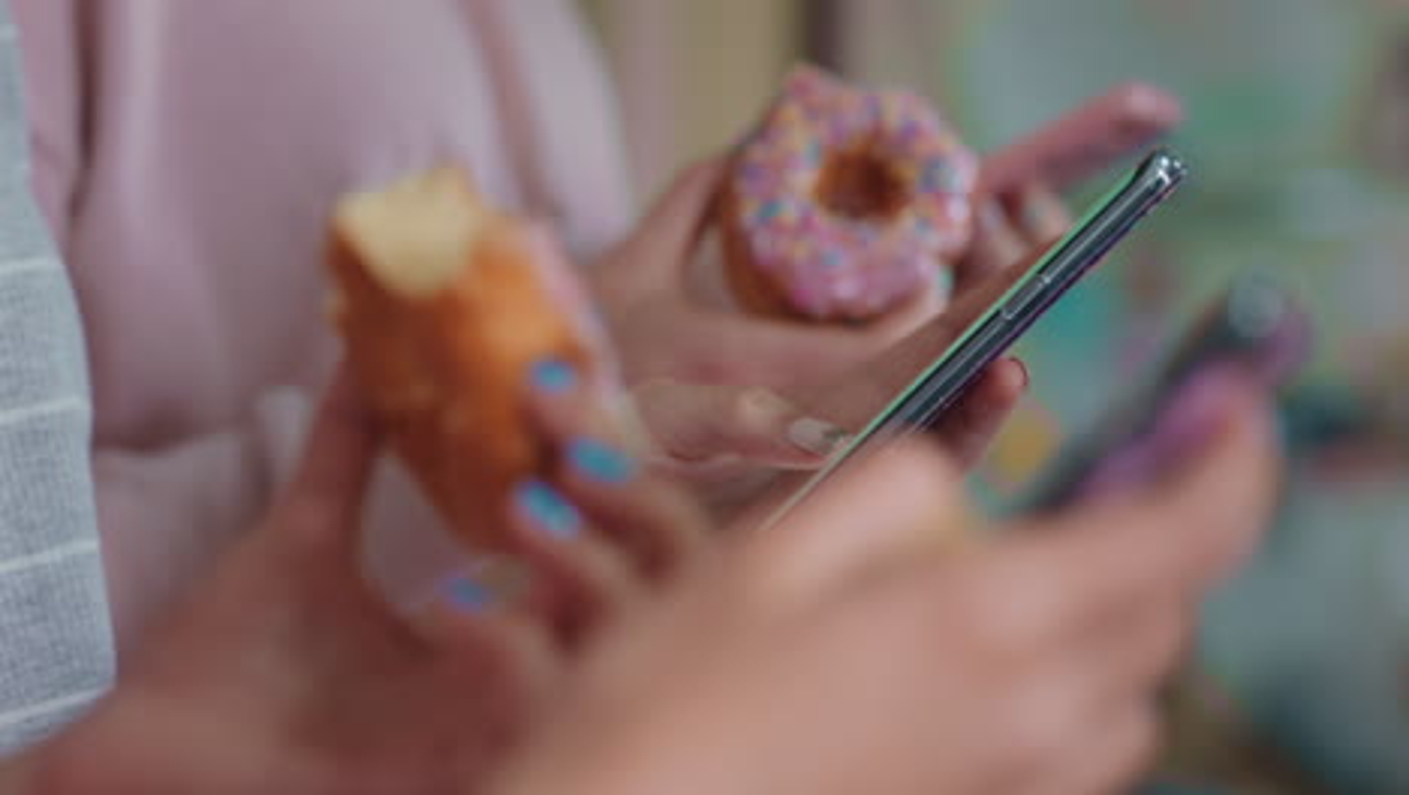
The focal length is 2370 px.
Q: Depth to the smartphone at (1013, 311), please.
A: Depth: 21.5 inches.
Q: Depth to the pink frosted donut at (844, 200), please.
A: Depth: 33.8 inches.
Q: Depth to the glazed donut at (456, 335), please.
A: Depth: 19.8 inches.
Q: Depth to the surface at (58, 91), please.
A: Depth: 32.5 inches.
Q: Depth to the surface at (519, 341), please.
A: Depth: 19.4 inches.
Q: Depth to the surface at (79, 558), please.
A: Depth: 26.7 inches.
